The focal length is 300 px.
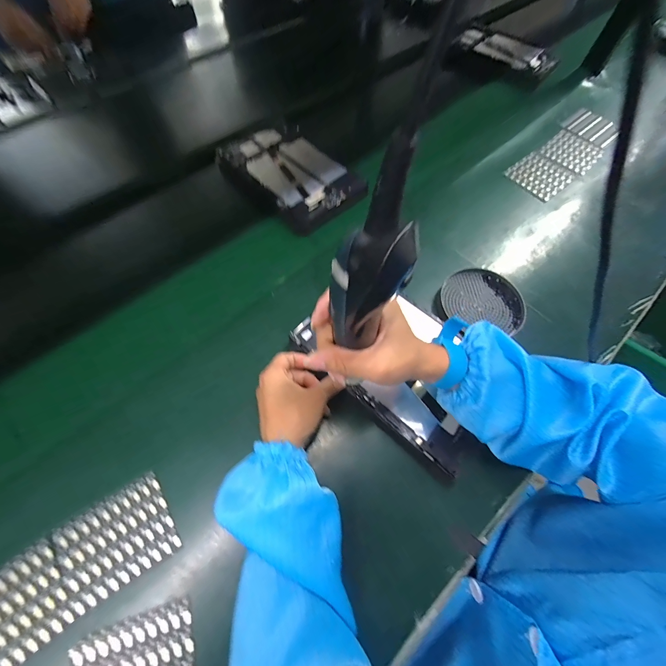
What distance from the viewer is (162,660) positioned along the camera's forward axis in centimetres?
25.9

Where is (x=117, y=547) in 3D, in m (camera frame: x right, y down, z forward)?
(-0.208, 0.207, 0.290)

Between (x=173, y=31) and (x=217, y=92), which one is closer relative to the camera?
(x=173, y=31)

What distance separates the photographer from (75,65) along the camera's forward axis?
65.0 cm

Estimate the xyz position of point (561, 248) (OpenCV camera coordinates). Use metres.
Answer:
(0.352, -0.130, 0.461)

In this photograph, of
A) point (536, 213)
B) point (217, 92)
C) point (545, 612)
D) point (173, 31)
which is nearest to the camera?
point (545, 612)

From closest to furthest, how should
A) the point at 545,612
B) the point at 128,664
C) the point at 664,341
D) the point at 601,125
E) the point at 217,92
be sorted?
the point at 545,612, the point at 128,664, the point at 601,125, the point at 664,341, the point at 217,92

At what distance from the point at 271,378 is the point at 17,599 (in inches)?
11.54

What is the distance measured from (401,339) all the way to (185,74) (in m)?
1.28

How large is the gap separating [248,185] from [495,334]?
449 millimetres

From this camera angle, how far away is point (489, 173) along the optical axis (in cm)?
55.2

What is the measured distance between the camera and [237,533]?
22.7 cm

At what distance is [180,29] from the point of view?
906 millimetres

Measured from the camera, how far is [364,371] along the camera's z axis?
223 millimetres

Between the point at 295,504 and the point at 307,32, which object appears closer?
the point at 295,504

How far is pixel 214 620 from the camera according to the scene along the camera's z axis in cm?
27.5

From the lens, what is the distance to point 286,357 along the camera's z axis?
34.2 centimetres

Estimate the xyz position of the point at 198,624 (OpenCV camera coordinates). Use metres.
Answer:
(-0.122, 0.265, 0.272)

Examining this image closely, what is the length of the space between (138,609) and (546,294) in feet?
1.98

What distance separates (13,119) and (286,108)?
82.6 centimetres

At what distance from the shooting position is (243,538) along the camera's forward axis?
0.743 feet

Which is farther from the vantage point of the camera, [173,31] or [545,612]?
[173,31]

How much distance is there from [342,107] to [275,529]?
1.32 metres
